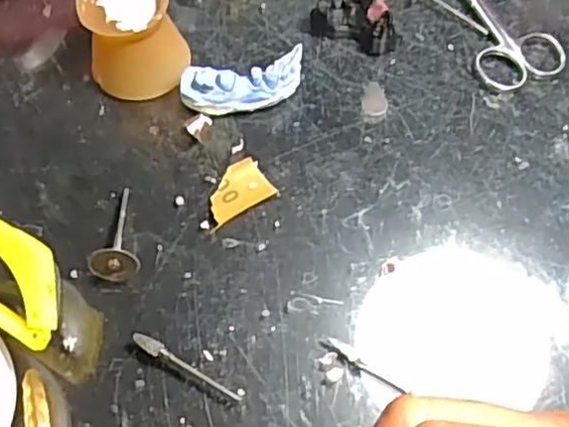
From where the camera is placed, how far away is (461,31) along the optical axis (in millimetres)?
367

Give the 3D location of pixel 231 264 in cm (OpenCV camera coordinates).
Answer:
(-2.4, 2.3, 30.5)

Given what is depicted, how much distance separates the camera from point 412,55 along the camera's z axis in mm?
360

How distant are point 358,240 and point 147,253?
98 mm

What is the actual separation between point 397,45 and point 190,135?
0.125m

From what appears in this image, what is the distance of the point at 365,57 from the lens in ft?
1.184

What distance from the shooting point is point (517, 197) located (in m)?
0.316

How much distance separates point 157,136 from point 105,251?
2.96 inches

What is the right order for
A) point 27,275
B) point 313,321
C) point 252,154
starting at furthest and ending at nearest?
point 252,154 → point 313,321 → point 27,275

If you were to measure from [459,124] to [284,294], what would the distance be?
0.128m

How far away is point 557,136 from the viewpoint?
331 millimetres

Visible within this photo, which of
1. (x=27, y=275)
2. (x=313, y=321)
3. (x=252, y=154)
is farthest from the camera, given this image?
(x=252, y=154)

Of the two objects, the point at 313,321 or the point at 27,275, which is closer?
the point at 27,275

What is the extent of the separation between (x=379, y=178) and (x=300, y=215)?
1.73 inches

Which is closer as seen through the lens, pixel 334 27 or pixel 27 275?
pixel 27 275

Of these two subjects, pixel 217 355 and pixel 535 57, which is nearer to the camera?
pixel 217 355

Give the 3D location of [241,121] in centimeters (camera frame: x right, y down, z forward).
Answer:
(-2.2, -4.7, 34.3)

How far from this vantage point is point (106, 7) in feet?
1.087

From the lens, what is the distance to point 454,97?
0.346m

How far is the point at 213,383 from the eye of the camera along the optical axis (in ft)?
0.910

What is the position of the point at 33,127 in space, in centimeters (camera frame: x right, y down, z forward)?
(-12.9, -4.4, 34.3)

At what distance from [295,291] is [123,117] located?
13.2 cm

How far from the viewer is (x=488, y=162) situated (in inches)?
12.85
